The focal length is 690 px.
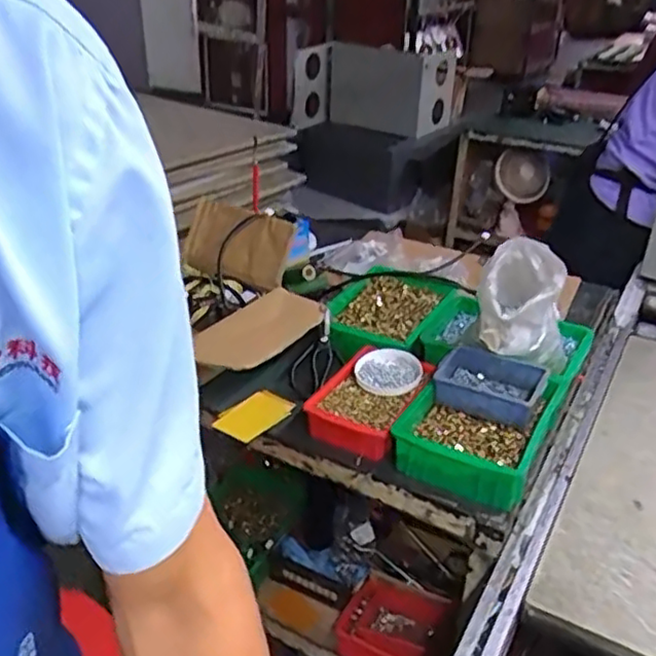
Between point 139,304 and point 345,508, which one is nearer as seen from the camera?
point 139,304

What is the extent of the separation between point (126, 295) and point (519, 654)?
1026 mm

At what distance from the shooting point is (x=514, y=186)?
2.492 meters

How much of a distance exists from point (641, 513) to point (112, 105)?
84.6 centimetres

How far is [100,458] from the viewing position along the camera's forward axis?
306mm

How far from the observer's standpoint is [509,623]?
0.760 m

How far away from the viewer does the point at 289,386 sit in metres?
1.085

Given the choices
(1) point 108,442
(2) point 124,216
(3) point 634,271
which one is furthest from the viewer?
(3) point 634,271

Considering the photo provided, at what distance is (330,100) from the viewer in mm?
2781

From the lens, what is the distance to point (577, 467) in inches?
37.42

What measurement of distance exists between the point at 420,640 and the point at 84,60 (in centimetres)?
108.2

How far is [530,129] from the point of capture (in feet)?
7.669

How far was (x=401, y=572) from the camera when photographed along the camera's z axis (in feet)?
3.900

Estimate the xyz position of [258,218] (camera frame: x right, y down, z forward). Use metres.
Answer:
(-0.125, -0.197, 1.235)

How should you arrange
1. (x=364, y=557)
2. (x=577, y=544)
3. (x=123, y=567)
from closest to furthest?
(x=123, y=567) → (x=577, y=544) → (x=364, y=557)

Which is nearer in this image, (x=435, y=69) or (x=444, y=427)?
(x=444, y=427)

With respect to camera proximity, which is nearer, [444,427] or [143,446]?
[143,446]

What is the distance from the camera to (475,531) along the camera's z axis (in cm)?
85.9

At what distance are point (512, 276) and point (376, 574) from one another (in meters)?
0.563

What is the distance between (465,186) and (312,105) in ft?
2.299

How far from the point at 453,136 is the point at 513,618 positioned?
80.98 inches

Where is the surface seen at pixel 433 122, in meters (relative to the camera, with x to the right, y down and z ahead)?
(0.419, -0.815, 2.726)

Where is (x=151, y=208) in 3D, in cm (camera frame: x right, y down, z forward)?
(-7.3, -4.9, 28.3)
